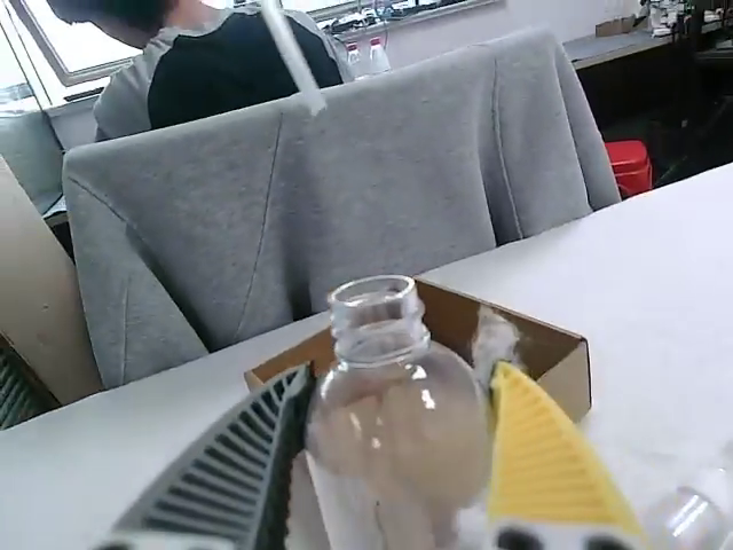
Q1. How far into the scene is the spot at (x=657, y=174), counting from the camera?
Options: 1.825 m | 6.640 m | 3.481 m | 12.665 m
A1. 1.825 m

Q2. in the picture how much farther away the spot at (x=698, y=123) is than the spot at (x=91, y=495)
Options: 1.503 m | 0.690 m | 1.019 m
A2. 1.503 m

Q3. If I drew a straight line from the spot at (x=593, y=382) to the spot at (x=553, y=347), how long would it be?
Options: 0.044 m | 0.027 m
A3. 0.044 m

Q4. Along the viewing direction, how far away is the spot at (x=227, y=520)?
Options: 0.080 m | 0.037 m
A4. 0.080 m

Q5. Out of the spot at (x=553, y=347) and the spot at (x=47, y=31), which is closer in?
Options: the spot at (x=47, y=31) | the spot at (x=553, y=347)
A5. the spot at (x=553, y=347)

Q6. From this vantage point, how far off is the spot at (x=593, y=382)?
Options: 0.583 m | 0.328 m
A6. 0.328 m

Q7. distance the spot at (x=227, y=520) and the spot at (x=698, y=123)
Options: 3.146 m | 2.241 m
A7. 2.241 m

